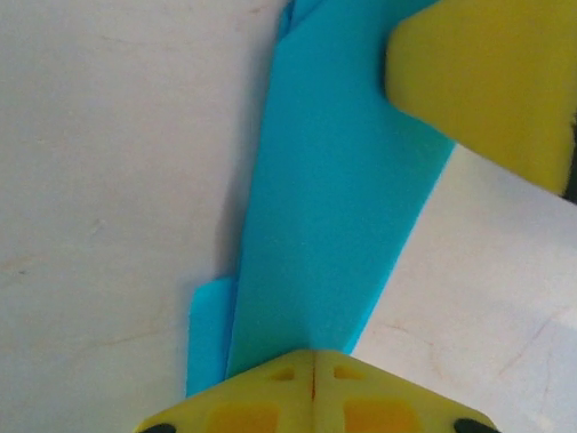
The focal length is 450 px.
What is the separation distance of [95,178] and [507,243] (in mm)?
116

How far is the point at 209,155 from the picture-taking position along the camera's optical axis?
74 millimetres

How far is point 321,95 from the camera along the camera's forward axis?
0.08 meters

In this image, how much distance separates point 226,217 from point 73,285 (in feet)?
0.09

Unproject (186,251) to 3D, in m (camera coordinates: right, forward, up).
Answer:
(-0.017, 0.077, -0.006)

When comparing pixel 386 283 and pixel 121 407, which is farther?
pixel 386 283

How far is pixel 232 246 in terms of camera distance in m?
0.08

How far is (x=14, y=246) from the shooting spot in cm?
6.2

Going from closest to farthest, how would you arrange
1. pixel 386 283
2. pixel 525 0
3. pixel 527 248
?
pixel 525 0
pixel 386 283
pixel 527 248

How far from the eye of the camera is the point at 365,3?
0.08 meters

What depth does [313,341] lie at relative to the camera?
0.315 feet

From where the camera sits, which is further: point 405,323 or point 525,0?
point 405,323

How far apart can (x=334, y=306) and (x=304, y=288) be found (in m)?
0.01

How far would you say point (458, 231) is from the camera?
0.12m

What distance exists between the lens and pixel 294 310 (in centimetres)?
9.1

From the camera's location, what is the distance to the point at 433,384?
12.9 cm

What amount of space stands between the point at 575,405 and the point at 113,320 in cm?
21.7

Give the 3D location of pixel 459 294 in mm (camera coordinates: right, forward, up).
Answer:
(48, 125, -22)

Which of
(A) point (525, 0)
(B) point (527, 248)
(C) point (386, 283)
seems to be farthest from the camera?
(B) point (527, 248)

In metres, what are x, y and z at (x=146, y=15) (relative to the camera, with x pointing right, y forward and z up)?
(-0.020, 0.064, 0.029)

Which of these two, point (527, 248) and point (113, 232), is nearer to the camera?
point (113, 232)
